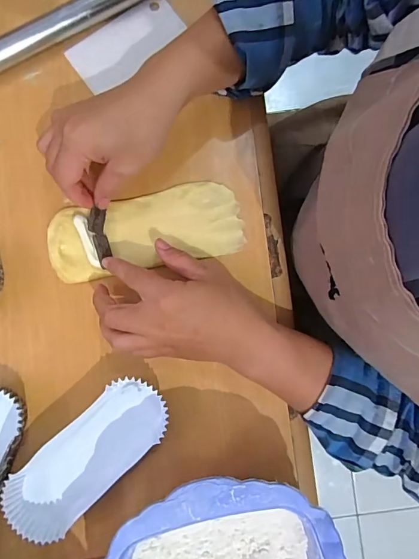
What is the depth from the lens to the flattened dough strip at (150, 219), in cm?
35.9
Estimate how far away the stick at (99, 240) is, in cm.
34.7
